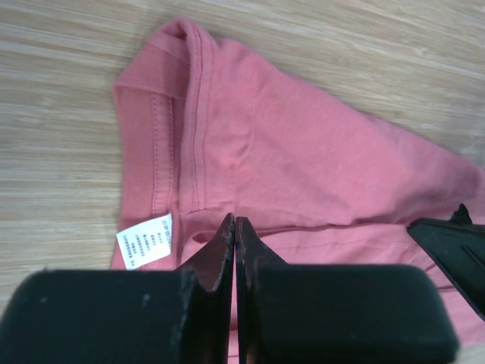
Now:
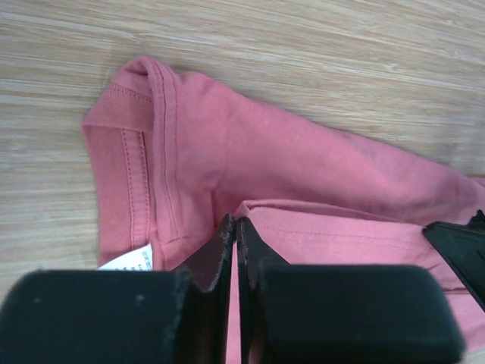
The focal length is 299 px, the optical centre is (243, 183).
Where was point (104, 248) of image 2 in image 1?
[125, 213]
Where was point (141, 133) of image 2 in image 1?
[171, 98]
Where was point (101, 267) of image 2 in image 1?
[120, 232]
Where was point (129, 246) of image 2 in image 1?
[150, 214]
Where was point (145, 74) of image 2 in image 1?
[183, 36]
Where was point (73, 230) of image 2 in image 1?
[96, 192]
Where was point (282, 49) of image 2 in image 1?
[316, 23]
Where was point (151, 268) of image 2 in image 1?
[169, 238]
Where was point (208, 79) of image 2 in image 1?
[243, 47]
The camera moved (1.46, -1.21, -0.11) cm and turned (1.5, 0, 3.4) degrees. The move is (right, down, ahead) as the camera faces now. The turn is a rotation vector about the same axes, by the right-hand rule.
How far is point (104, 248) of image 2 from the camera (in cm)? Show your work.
Same point in image 1: (125, 213)
Lens distortion: small
With the camera's turn undone = (125, 213) rotated by (-1.5, 0, -3.4) degrees = (127, 228)
Parallax in x = 127 - 104 = 23 px
Pixels from centre = 127 - 243 = -116 px
Depth = (focal length * move right - pixels from centre * move ahead) / parallax = (299 * 1.46 - (-116) * (-0.11)) / 23 = (436.54 - 12.76) / 23 = 423.78 / 23 = 18.4 cm
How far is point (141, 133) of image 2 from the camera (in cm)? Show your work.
Same point in image 1: (171, 98)
Lens distortion: small
With the camera's turn undone = (171, 98) rotated by (-1.5, 0, -3.4) degrees = (167, 111)
Parallax in x = 167 - 141 = 26 px
Pixels from centre = 167 - 243 = -76 px
Depth = (focal length * move right - pixels from centre * move ahead) / parallax = (299 * 1.46 - (-76) * (-0.11)) / 26 = (436.54 - 8.36) / 26 = 428.18 / 26 = 16.5 cm
